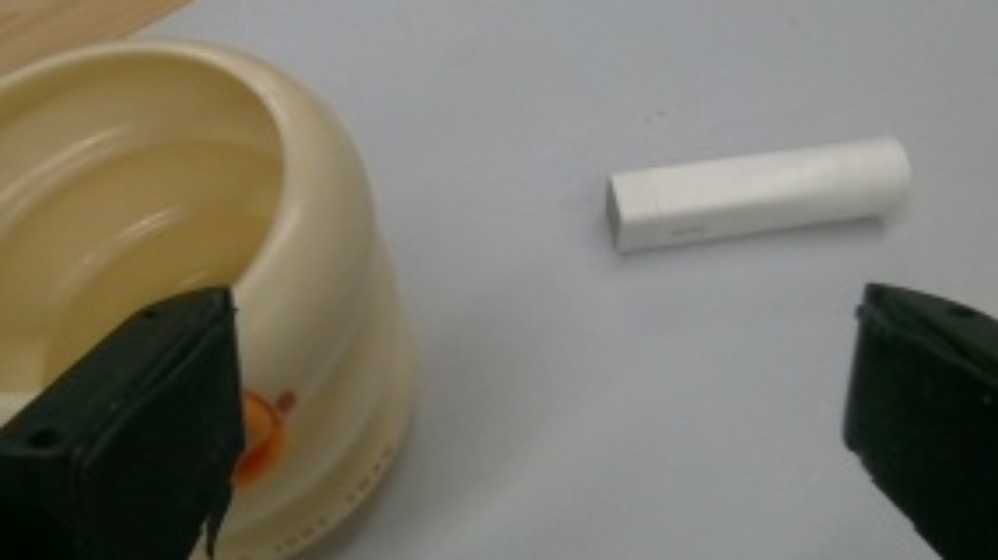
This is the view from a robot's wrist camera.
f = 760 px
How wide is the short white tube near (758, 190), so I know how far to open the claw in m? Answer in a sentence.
The short white tube near (758, 190) has a width of 0.024 meters.
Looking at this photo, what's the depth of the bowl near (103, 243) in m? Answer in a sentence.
The distance from the camera to the bowl near (103, 243) is 0.190 meters.
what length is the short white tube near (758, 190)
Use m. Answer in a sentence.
In the real world, the longest dimension of the short white tube near (758, 190) is about 0.092 meters.
